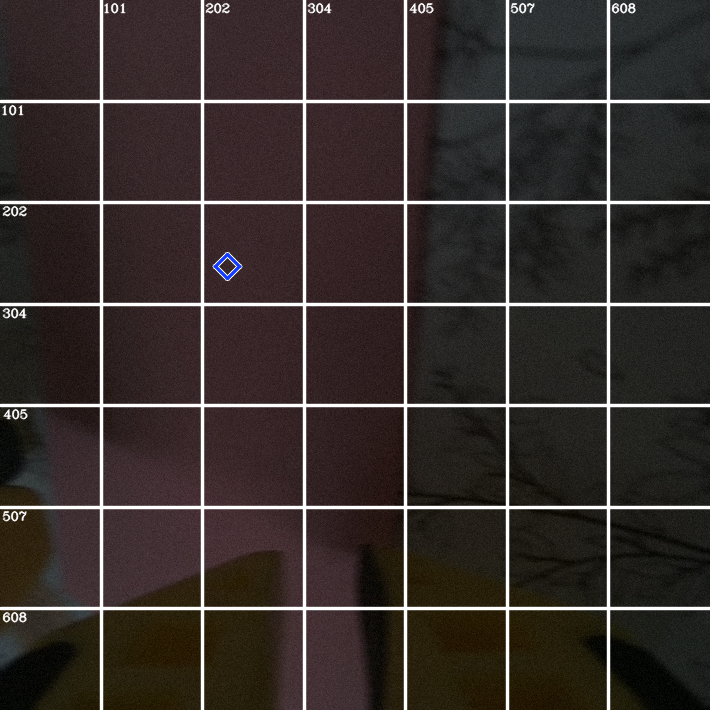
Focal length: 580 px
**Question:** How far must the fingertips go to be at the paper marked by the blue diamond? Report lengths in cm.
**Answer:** 5.5 cm.

